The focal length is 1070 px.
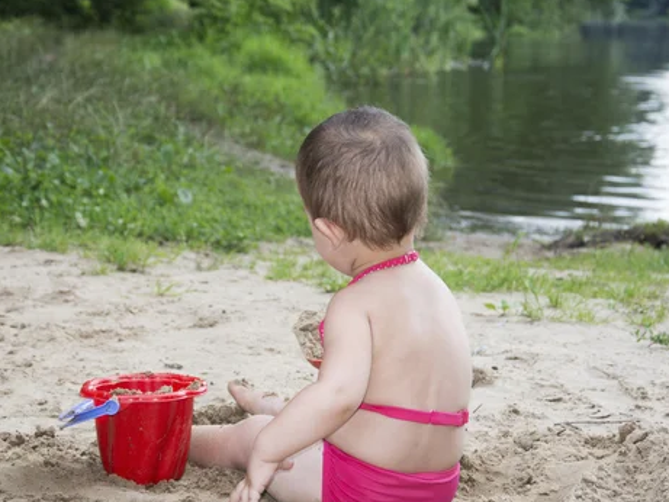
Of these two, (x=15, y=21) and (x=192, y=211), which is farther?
(x=15, y=21)

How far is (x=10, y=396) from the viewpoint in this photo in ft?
12.6

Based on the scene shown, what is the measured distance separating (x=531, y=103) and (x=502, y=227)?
34.5 feet

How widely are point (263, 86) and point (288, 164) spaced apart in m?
3.94

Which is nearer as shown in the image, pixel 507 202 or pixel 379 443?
pixel 379 443

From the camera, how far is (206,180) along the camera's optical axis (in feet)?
29.0

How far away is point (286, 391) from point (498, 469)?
973 millimetres

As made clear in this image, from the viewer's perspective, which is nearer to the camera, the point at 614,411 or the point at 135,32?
the point at 614,411

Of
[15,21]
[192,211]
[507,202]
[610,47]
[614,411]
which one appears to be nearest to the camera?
[614,411]

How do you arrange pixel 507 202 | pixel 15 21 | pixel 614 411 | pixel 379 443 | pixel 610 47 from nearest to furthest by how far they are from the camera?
1. pixel 379 443
2. pixel 614 411
3. pixel 507 202
4. pixel 15 21
5. pixel 610 47

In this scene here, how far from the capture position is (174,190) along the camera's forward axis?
26.6ft

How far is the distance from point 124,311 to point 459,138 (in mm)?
11287

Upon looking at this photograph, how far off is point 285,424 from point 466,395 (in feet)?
1.81

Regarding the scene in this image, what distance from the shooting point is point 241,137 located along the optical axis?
11800 mm

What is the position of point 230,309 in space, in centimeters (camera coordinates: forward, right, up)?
(513, -50, -28)

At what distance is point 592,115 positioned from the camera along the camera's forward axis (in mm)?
18701

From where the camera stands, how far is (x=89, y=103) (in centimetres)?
1029

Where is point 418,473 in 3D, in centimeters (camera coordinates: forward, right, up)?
(289, 23, -60)

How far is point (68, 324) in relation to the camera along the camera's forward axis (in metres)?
4.79

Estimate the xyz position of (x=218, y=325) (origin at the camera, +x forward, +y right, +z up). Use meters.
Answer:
(4.84, -0.53, -0.34)

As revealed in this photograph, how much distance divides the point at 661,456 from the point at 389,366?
0.92 meters

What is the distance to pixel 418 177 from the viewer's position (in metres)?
2.83

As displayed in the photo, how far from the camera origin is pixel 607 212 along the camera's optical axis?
11.1 metres
